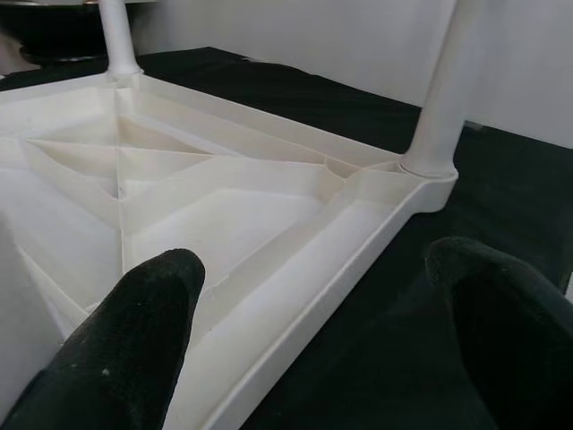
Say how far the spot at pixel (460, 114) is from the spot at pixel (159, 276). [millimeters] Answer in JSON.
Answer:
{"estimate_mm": 297}
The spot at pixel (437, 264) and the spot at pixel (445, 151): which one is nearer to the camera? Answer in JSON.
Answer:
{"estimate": "spot at pixel (437, 264)"}
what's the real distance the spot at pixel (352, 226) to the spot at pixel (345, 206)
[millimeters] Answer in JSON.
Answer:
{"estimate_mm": 22}
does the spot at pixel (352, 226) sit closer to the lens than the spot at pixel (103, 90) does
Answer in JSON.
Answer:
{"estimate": true}
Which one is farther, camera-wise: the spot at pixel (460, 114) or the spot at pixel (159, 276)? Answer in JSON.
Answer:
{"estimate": "spot at pixel (460, 114)"}
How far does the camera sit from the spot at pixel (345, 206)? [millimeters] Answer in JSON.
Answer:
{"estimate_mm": 284}
